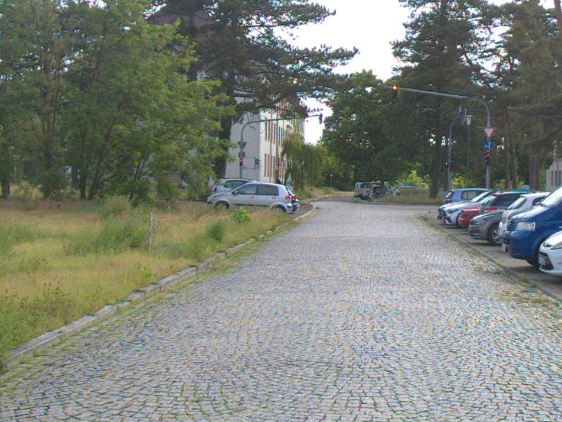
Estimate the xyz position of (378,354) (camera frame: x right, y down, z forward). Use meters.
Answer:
(0.90, 1.26, 8.80)

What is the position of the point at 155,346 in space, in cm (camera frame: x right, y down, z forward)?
(-122, 126, 958)

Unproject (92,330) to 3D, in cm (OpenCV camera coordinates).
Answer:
(-208, 126, 1093)

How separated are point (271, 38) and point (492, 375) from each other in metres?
59.2

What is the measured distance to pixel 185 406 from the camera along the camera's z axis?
710cm

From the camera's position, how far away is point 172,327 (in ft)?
35.7

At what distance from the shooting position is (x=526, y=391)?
24.3 feet

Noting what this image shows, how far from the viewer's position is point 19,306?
1044cm

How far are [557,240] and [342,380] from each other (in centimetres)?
982

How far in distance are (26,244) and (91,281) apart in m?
7.91

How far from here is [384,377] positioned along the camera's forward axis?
25.7 ft

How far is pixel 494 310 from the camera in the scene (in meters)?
12.4

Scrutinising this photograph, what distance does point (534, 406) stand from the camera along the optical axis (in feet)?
22.5

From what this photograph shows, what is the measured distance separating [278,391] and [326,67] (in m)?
58.0

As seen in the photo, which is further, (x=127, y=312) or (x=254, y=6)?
(x=254, y=6)

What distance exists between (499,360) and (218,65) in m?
51.3

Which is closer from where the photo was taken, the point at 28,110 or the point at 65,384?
the point at 65,384

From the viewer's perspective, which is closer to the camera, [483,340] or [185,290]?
[483,340]

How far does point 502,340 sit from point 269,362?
8.89ft

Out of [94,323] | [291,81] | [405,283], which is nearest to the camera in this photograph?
[94,323]

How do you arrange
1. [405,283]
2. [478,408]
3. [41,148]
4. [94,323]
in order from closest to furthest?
[478,408] < [94,323] < [405,283] < [41,148]

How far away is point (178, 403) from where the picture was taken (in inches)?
283

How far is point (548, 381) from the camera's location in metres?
7.69
